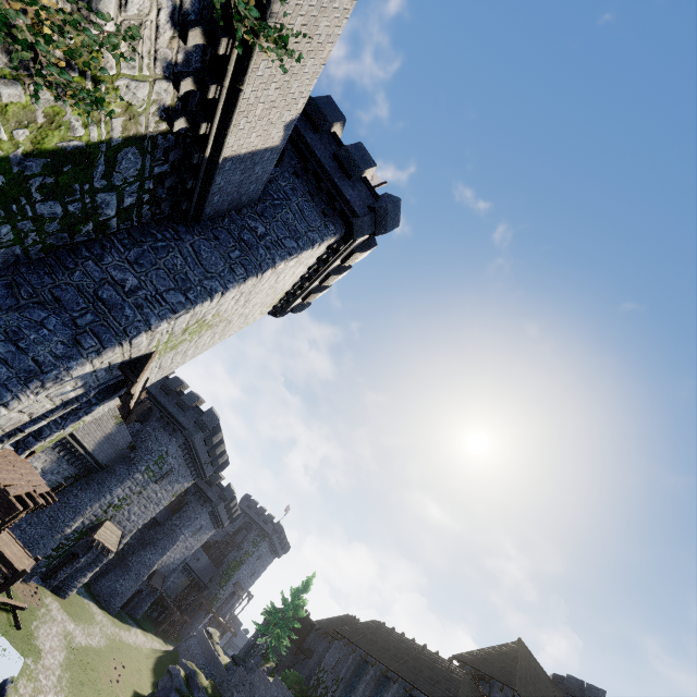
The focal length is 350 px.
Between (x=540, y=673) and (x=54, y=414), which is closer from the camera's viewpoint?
(x=54, y=414)

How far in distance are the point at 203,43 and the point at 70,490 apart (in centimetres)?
3223

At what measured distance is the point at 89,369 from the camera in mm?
9805

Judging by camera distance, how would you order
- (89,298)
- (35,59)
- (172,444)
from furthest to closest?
(172,444), (89,298), (35,59)

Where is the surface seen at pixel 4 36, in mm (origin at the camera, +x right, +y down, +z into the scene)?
(-4537, -4120, 4602)

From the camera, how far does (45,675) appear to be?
64.0 ft

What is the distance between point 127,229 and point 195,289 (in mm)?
2557

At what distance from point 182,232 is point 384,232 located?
9.11 metres

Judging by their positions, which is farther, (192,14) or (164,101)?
(164,101)

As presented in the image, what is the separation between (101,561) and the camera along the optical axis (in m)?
32.0

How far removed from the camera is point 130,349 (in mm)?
10508

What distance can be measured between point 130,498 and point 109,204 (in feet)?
99.5

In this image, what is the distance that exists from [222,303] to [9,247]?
574cm

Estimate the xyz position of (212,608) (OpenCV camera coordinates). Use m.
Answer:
(-24.34, 46.63, 62.56)

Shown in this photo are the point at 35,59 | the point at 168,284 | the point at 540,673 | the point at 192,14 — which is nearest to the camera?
the point at 35,59

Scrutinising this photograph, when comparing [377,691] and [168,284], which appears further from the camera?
[377,691]

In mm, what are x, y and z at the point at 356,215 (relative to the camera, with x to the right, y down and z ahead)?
(363, -5937, 15508)

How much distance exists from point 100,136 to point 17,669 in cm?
2593

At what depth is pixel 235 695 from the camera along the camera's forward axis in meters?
30.2

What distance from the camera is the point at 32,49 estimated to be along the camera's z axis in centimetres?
520

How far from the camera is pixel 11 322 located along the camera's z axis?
8320 millimetres

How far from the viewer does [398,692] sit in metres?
26.8

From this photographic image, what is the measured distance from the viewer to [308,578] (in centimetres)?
3972
